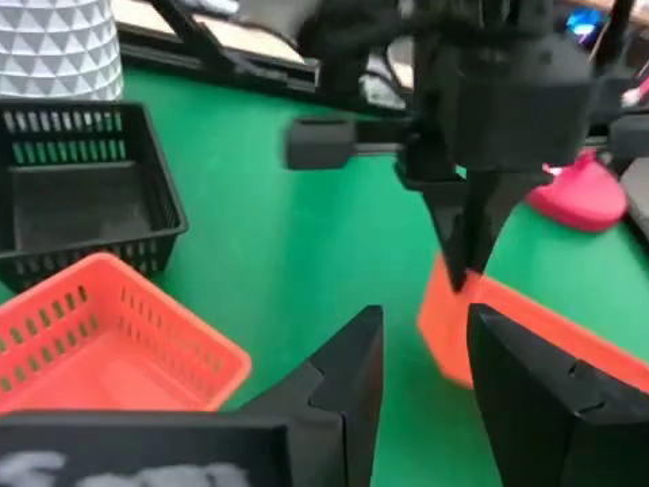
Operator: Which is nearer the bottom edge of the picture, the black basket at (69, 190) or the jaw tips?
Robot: The jaw tips
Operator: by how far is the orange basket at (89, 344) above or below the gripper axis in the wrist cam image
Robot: Down: 3.4 inches
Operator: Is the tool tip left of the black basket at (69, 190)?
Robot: No
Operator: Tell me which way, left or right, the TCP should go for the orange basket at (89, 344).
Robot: Left
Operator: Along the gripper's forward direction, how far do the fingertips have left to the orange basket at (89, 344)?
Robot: 4.8 inches
